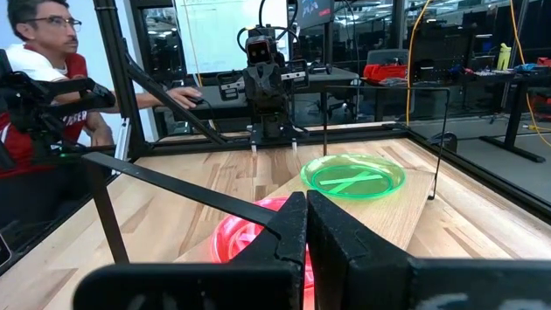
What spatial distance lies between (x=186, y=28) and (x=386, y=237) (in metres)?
3.277

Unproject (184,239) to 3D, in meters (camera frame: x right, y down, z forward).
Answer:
(-0.128, 0.119, 0.398)

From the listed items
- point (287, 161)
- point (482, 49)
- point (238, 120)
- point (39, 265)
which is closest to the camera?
point (39, 265)

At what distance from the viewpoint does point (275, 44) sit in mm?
600

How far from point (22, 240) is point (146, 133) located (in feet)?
1.406

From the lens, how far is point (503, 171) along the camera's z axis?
2.357 metres

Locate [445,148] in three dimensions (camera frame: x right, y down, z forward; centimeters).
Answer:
(38.3, -1.4, 62.5)

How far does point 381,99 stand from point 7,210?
2597 mm

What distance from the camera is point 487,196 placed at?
453 millimetres

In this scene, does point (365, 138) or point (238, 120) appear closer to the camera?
point (365, 138)

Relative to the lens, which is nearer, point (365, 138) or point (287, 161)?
point (287, 161)

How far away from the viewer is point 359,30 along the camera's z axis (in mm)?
3367

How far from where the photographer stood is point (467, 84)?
7.255 ft

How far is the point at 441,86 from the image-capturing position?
225.8 cm

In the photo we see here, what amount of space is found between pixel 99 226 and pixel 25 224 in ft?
0.409

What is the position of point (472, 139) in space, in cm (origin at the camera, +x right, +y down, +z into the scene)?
(224.6, -18.0, 314.8)

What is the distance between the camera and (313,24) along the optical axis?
1.158 metres

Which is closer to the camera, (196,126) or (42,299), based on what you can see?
(42,299)

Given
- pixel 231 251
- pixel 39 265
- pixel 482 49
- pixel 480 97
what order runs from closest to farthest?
pixel 231 251 < pixel 39 265 < pixel 482 49 < pixel 480 97

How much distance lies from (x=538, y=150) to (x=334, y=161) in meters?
3.316

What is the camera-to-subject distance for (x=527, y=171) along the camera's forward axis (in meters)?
2.328

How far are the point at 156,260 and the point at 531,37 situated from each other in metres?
5.123

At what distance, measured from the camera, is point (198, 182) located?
1.897 ft
